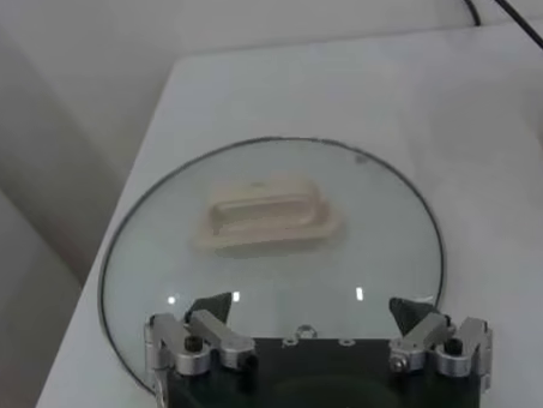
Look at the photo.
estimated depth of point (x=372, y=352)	16 centimeters.
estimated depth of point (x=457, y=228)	33 centimeters.
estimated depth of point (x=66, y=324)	71 centimeters.
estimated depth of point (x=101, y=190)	79 centimeters.
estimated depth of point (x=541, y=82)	44 centimeters.
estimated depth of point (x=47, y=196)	80 centimeters.
